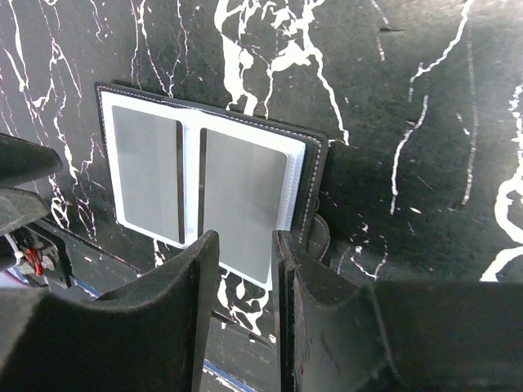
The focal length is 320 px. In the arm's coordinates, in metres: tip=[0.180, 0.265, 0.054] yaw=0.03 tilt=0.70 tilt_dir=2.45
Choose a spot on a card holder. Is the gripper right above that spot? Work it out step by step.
Card holder: at (242, 163)
Spot straight below the gripper: (273, 211)
Gap right in the picture ~ -0.019 m
Gap up in the picture ~ 0.023 m
Picture right, in the arm's axes = (cos(yaw), sin(yaw)) = (cos(0.03), sin(0.03)) = (1.000, 0.030)
Picture up, in the arm's axes = (-sin(yaw), cos(yaw)) = (-0.030, 1.000)
Move = gap right * picture right + gap up * picture up = -0.019 * (1.000, 0.030) + 0.023 * (-0.030, 1.000) = (-0.020, 0.022) m
New position = tip + move = (0.180, 0.265) + (-0.020, 0.022) = (0.160, 0.287) m
Length of the move = sqrt((-0.020)**2 + 0.022**2) = 0.030 m
Lined up (within 0.02 m)? 0.030 >= 0.02, so no
